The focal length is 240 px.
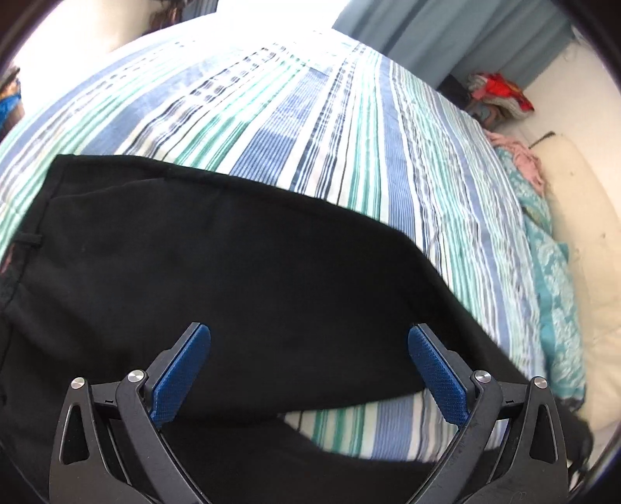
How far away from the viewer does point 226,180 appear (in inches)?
8.22

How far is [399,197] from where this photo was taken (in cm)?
33.1

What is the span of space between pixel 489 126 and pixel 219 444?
236.2cm

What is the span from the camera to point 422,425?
0.19 m

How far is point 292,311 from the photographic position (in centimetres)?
18.5

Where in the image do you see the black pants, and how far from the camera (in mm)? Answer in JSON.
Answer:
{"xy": [241, 279], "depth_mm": 180}

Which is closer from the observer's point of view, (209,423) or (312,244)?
(209,423)

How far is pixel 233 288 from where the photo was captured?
174 millimetres

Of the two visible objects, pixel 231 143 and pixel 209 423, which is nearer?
pixel 209 423

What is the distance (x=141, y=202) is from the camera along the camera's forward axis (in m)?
0.17

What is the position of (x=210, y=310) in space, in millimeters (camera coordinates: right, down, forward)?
(-70, 38, 160)

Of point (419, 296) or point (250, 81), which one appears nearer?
point (419, 296)

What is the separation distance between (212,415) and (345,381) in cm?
10.7

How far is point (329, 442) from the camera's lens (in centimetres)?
15.1

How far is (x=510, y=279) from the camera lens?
442 mm

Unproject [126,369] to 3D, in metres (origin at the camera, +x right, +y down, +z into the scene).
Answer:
(-0.121, 0.076, 0.114)

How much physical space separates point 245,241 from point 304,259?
5.2cm

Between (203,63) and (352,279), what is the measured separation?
45.0cm

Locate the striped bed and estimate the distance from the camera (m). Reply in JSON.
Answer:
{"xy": [310, 128], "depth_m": 0.312}
